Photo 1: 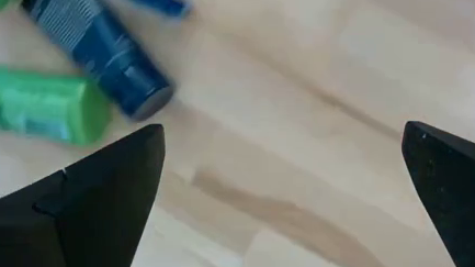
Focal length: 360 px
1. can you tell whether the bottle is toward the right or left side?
left
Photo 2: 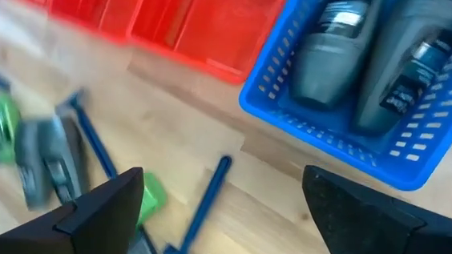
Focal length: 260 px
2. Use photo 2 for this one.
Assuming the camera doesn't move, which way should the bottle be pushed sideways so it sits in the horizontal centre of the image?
left
